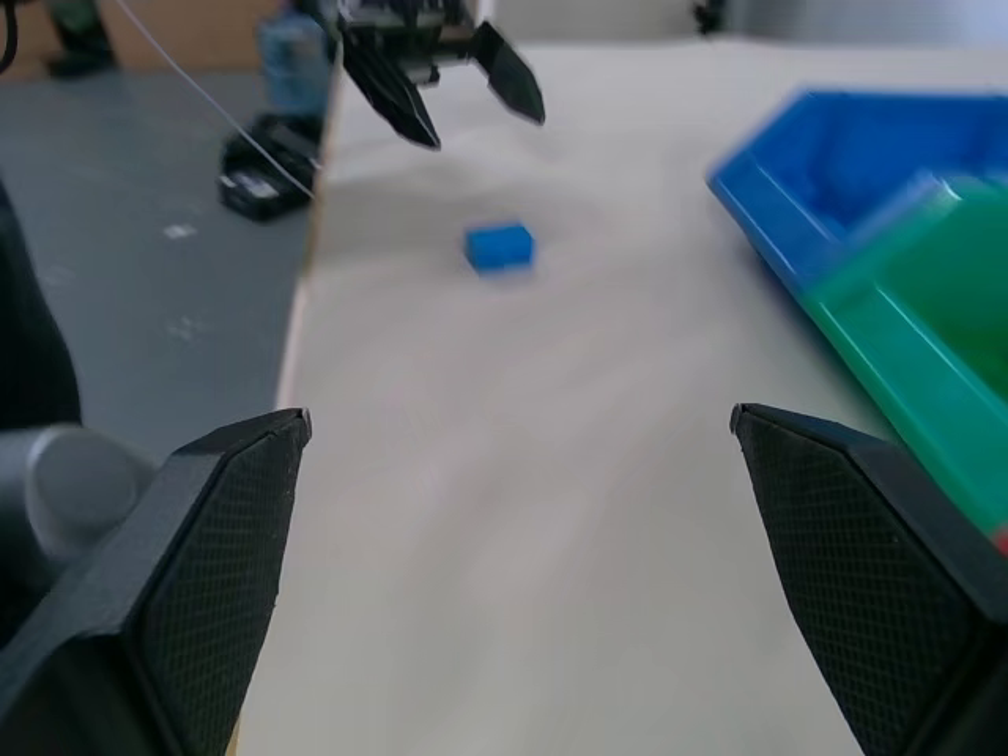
[INFO] width of the blue block at pixel (501, 248): 2.1 centimeters.
[INFO] measured depth of the blue bin: 34.2 centimeters.
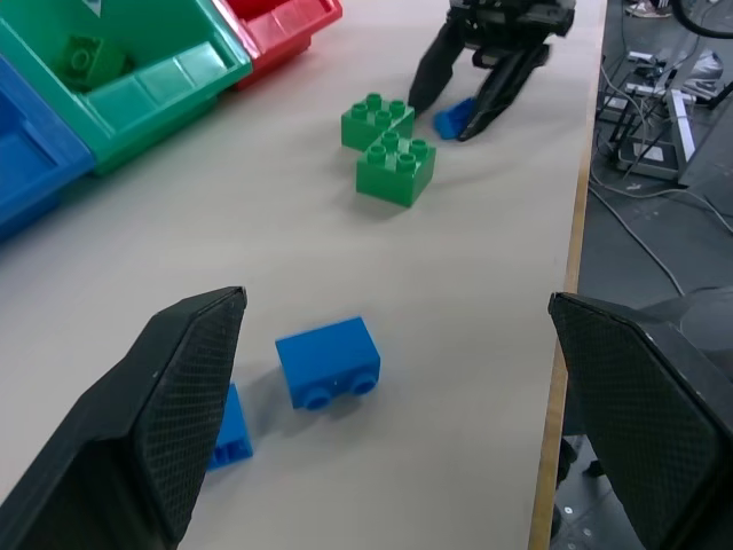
[INFO] measured depth of the blue block at pixel (329, 361): 14.7 centimeters.
